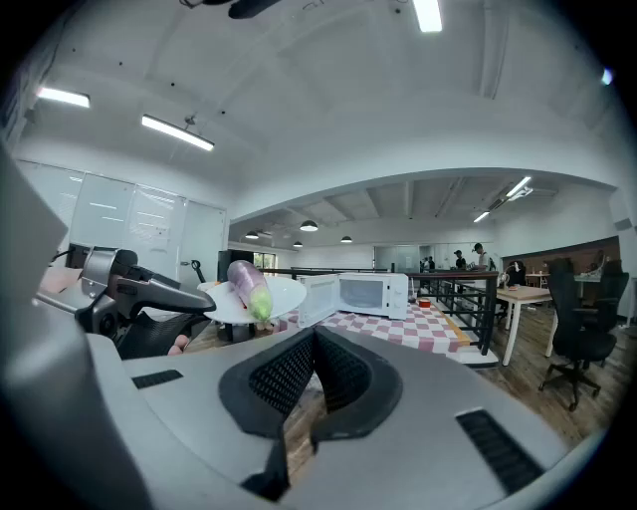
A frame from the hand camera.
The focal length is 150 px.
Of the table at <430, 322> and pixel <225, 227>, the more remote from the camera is pixel <225, 227>.
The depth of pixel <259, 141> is 2.66 metres.
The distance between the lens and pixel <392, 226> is 5.53 metres.
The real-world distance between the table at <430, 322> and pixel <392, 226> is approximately 5.57 metres.
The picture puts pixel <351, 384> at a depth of 0.06 metres.
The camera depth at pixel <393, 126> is 1.65 metres.
